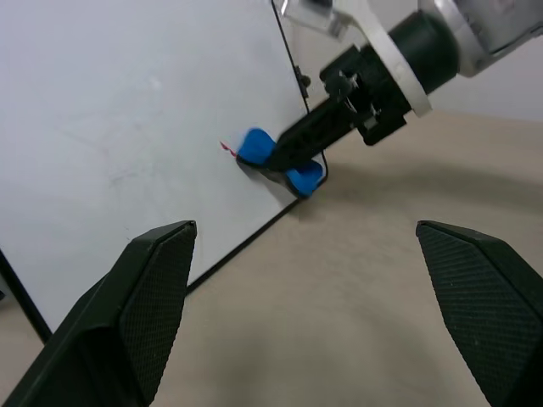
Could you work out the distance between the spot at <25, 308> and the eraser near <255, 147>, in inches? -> About 7 inches, straight-line.
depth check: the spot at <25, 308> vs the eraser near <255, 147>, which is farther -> The eraser near <255, 147> is the farther one.
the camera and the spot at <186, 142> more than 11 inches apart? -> no
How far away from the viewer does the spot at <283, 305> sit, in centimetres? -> Depth: 20 centimetres.
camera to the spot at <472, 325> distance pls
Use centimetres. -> 8 centimetres, roughly.
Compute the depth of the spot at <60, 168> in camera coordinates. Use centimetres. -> Maybe 16 centimetres.
